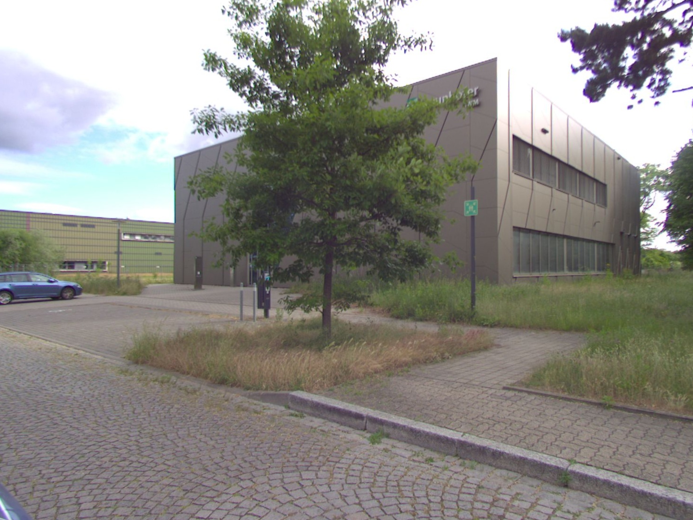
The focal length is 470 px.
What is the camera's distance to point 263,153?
785 cm

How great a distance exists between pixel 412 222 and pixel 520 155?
1622 cm

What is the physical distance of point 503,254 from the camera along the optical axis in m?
19.6

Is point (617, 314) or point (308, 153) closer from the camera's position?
point (308, 153)

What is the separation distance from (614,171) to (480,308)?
28459mm

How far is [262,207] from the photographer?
8.65m

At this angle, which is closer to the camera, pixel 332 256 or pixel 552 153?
pixel 332 256

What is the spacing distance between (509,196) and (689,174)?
3339cm

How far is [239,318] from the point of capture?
48.0 ft

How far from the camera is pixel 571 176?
90.5 ft

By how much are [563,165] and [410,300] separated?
16.8 metres

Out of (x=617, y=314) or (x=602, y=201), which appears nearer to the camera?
(x=617, y=314)

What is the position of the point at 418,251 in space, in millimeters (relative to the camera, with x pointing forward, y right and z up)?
(9107, 1401, 172)

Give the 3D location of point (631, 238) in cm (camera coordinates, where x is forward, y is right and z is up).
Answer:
(3857, 2401, 178)

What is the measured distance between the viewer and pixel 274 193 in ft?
27.6

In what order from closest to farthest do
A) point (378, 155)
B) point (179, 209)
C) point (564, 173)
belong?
point (378, 155) < point (564, 173) < point (179, 209)

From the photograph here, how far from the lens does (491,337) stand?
872 cm

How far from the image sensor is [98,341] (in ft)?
35.9

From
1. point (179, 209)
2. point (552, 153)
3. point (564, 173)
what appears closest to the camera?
point (552, 153)

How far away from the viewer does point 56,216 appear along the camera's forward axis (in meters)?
80.0

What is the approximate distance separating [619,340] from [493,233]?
12.5 meters

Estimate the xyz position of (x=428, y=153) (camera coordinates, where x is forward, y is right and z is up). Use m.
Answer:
(8.36, 1.48, 1.86)

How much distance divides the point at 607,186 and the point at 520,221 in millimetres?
16121
